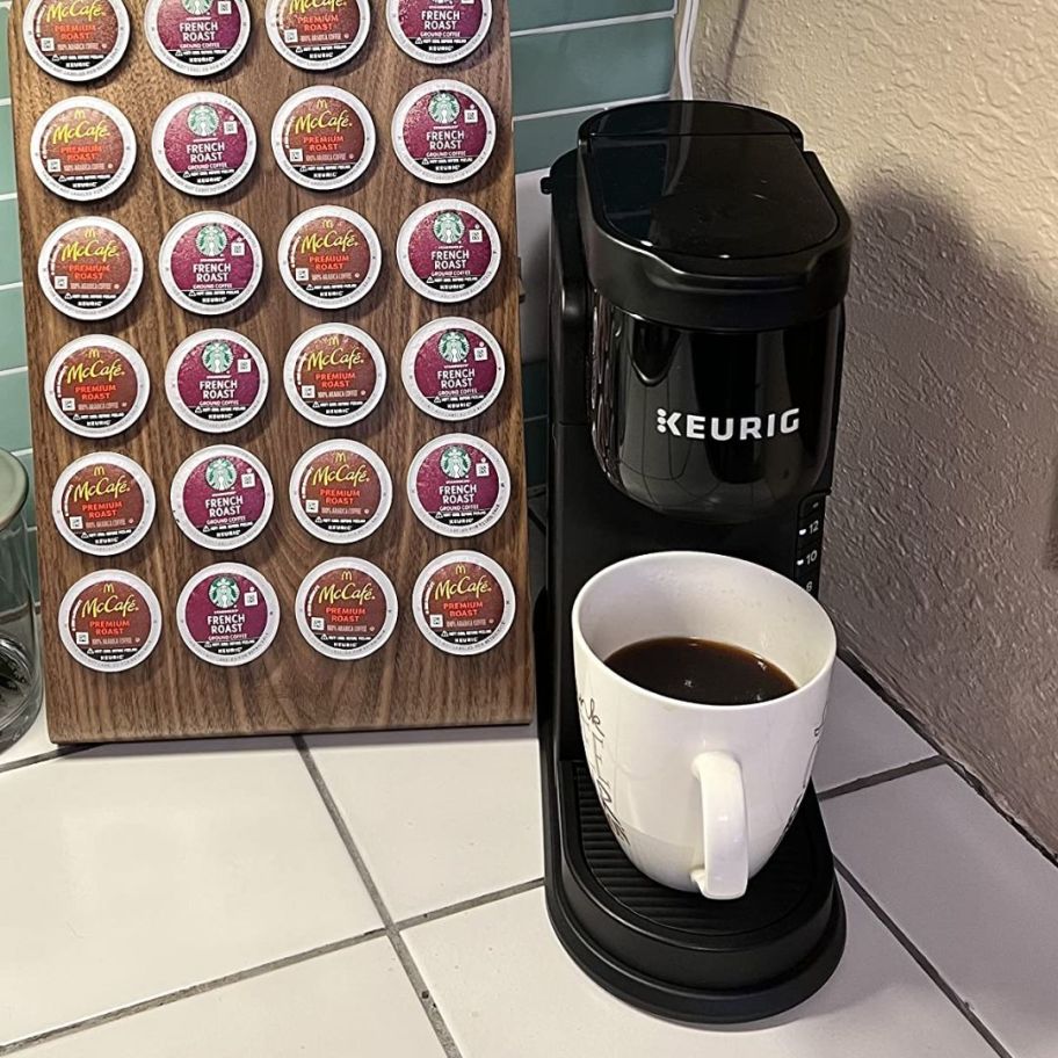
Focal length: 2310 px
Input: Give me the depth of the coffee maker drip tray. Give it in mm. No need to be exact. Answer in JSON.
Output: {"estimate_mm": 925}
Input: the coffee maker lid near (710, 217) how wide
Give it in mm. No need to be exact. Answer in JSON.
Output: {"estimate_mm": 108}
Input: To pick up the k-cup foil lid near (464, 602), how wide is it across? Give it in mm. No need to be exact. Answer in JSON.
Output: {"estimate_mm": 49}
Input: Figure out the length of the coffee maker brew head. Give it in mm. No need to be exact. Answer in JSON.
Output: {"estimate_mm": 153}
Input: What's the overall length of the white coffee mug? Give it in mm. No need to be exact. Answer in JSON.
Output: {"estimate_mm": 134}
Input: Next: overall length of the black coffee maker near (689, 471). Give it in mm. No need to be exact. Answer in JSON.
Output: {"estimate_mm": 350}
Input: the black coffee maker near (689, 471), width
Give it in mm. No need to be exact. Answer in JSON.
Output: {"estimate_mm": 104}
